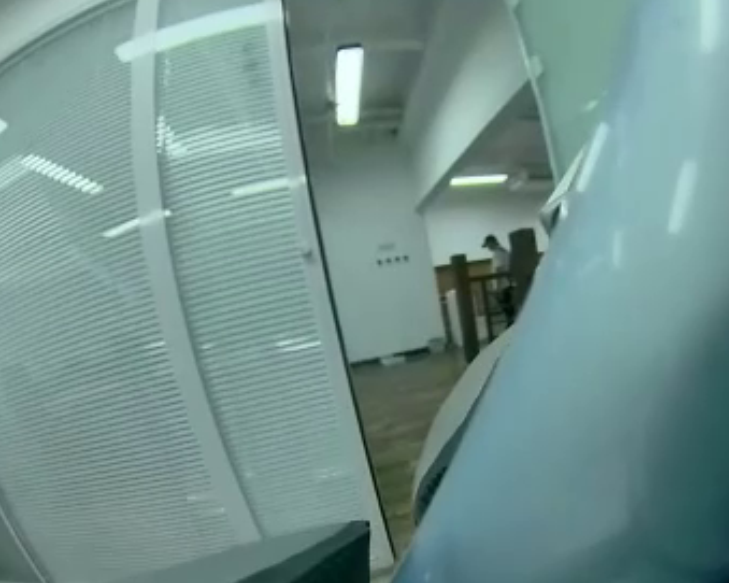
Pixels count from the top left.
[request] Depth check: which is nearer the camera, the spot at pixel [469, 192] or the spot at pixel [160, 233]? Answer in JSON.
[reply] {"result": "spot at pixel [160, 233]"}
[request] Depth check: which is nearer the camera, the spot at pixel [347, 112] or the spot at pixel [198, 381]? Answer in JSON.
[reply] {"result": "spot at pixel [198, 381]"}
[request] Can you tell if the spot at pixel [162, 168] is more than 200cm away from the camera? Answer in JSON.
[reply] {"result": false}
